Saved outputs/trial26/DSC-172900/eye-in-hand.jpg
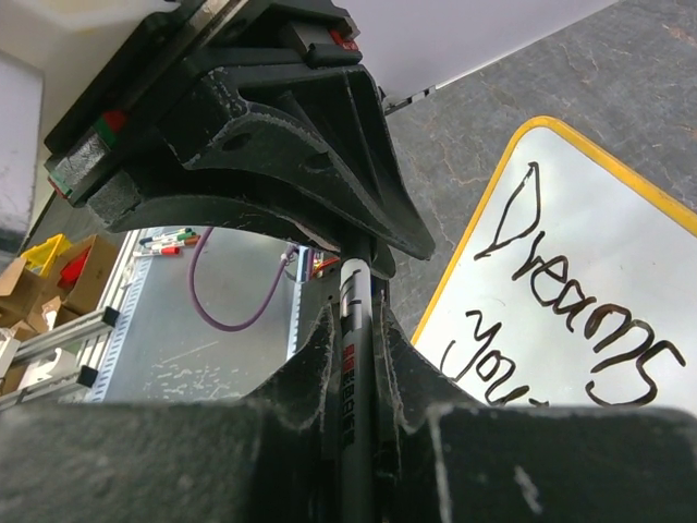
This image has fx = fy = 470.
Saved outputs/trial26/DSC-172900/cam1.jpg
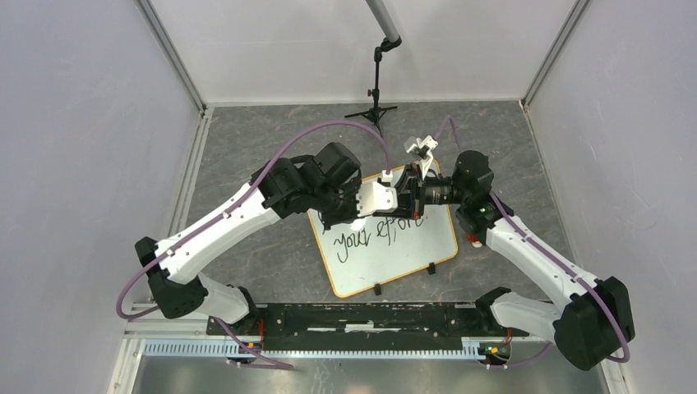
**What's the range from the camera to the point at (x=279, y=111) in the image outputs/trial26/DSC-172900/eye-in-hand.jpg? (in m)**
0.117

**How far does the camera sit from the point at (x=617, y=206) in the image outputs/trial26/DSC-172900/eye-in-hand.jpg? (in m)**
0.213

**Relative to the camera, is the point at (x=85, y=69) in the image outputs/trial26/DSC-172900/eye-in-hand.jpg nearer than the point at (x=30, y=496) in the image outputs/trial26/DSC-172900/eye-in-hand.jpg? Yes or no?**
no

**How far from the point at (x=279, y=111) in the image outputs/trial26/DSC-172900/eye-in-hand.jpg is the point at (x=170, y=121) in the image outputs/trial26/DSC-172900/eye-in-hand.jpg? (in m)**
0.025

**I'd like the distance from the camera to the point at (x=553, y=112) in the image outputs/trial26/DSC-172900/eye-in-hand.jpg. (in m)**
0.539

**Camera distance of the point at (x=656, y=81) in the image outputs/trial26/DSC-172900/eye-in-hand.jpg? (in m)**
0.483

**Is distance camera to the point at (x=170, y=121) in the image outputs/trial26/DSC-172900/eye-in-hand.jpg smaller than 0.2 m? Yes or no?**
yes

